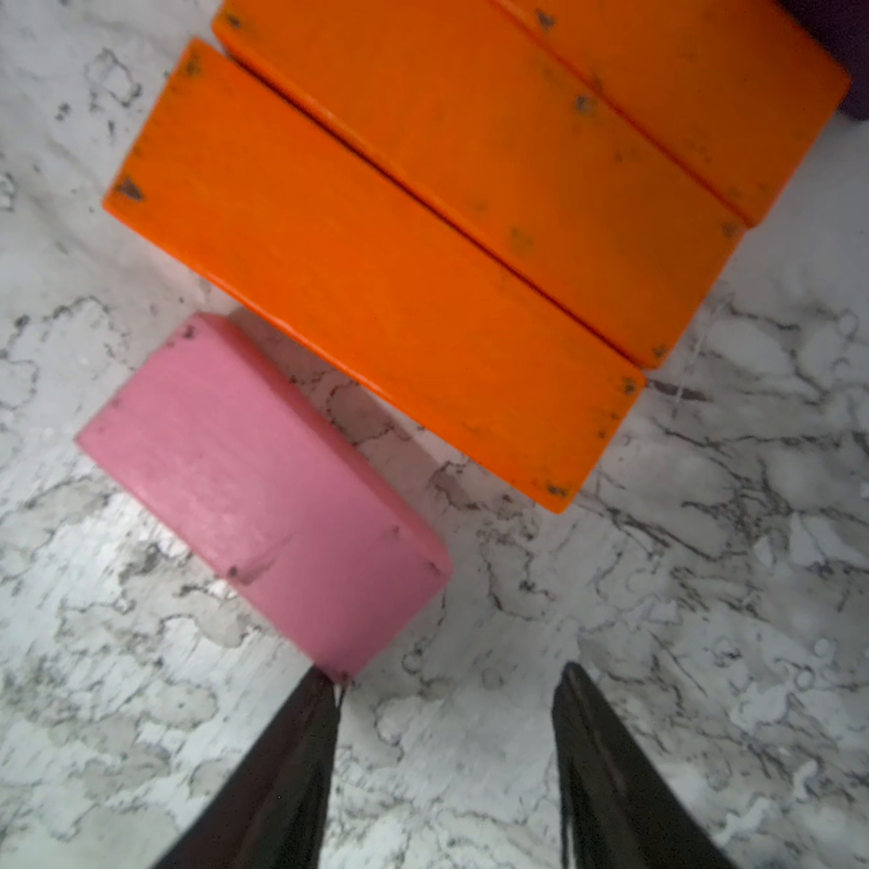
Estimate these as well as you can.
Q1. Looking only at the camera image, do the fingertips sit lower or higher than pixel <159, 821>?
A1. higher

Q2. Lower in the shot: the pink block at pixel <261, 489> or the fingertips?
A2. the fingertips

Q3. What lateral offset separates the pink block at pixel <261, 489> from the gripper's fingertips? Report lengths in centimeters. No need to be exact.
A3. left 3

